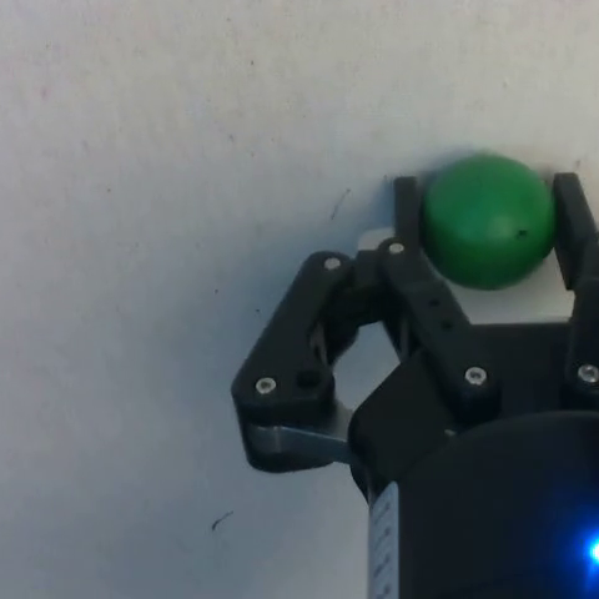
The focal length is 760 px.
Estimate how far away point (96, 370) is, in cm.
29.4
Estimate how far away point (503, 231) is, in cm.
22.4
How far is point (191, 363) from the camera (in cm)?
29.5
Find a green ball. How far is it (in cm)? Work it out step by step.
Pixel: (484, 221)
Opposite edges: (488, 154), (488, 290)
Size in the image = 290 − 154 = 136 px
Real size ≈ 4.2 cm
Distance = focal length × real size / size in the image = 760 × 4.2 / 136 = 23.5 cm
